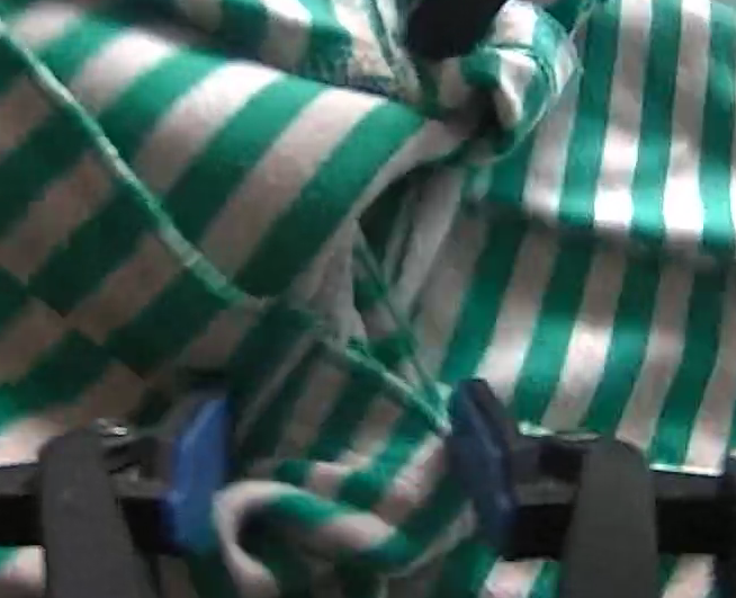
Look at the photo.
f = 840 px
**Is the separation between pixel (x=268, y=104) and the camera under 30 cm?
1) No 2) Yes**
2

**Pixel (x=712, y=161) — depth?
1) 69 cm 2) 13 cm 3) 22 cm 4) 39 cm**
3

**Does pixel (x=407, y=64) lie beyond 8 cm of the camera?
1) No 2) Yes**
2

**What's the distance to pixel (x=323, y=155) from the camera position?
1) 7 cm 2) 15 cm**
2

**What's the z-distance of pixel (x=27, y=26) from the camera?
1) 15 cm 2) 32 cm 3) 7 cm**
1

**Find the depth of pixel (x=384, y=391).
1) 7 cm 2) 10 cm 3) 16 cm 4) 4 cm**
3

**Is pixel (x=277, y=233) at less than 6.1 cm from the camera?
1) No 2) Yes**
1

